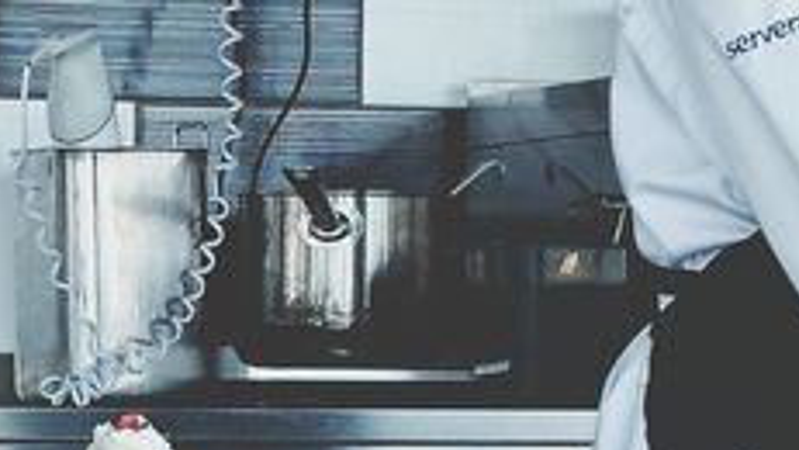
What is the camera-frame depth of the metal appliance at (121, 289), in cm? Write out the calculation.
Opposite edges: (36, 148), (36, 399)
Real span parallel to the image plane ≈ 34.6 cm
Span in the image = 399 - 148 = 251 px
Focal length ≈ 3270 px
Distance from the camera = focal length × real span / span in the image = 3270 × 34.6 / 251 = 450.8 cm
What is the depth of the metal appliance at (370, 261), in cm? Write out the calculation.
Opposite edges: (233, 337), (501, 337)
Real span parallel to the image plane ≈ 37.3 cm
Span in the image = 501 - 233 = 268 px
Distance from the camera = focal length × real span / span in the image = 3270 × 37.3 / 268 = 455.1 cm
